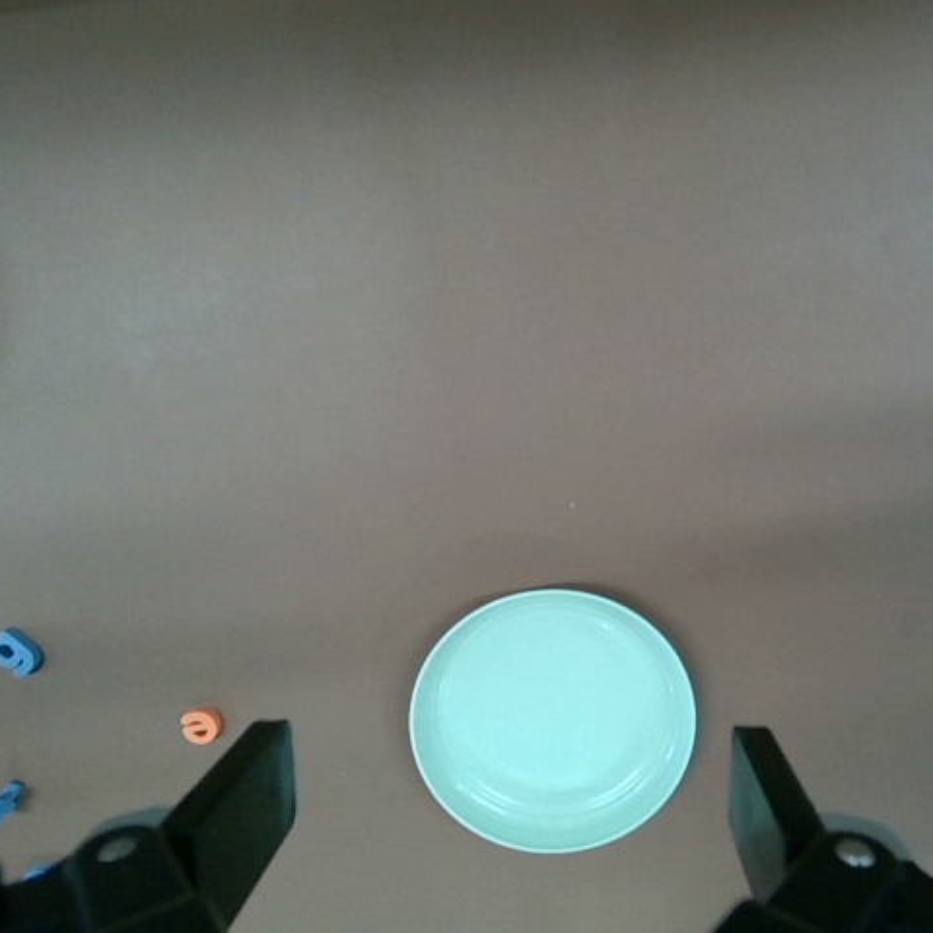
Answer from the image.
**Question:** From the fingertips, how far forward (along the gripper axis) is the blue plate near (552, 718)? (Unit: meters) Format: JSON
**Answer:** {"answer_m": 0.362}

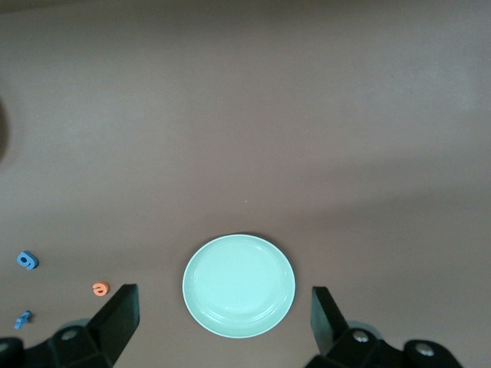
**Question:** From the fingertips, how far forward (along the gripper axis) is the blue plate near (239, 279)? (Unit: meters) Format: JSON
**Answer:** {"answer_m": 0.363}

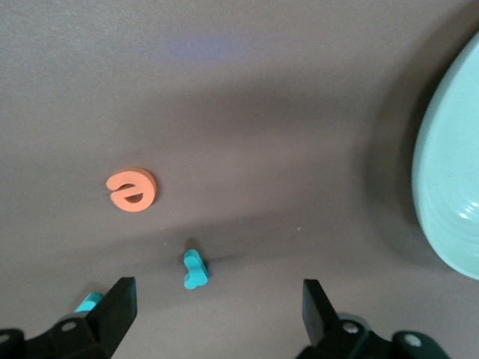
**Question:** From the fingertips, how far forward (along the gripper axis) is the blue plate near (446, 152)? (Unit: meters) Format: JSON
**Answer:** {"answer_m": 0.024}

